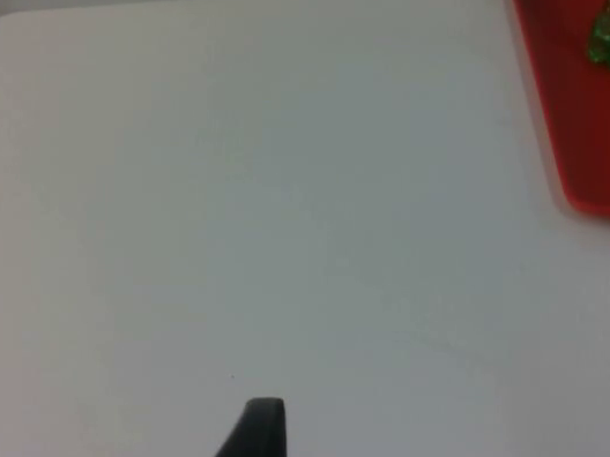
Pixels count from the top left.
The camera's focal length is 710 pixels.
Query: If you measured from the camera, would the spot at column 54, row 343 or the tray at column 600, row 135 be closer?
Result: That would be the spot at column 54, row 343.
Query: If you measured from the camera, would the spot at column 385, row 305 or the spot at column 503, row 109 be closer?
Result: That would be the spot at column 385, row 305.
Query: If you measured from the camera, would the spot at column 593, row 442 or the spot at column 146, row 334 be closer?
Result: That would be the spot at column 593, row 442.
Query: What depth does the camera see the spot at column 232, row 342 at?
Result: Close to 0.463m.
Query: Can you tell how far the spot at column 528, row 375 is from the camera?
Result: Maybe 0.436m.
